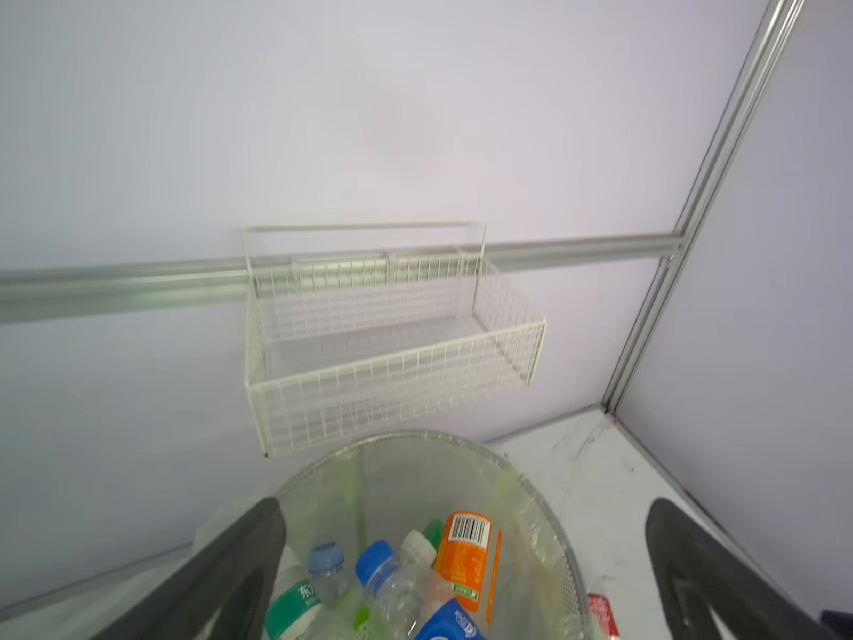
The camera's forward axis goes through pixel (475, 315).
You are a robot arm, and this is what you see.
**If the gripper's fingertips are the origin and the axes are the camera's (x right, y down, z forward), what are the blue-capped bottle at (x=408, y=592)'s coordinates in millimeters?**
(-44, 137, 164)

